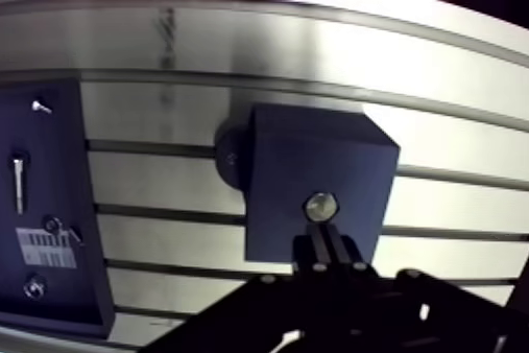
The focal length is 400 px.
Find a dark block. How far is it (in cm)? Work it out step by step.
Pixel: (295, 157)
Opposite edges: (250, 181), (391, 190)
Span in pixels = sqrt((391 - 250)^2 + (190 - 181)^2) = 141 px
True span ≈ 7.5 cm
Distance from the camera = focal length * true span / span in pixels = 400 * 7.5 / 141 = 21.3 cm
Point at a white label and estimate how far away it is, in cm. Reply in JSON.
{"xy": [45, 248], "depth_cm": 29.4}
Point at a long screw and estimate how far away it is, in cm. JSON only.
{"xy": [19, 180], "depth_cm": 25.7}
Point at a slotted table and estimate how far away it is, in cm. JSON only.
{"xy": [479, 157], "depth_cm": 26.7}
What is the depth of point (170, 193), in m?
0.281
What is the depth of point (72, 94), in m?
0.239
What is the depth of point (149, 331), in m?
0.342
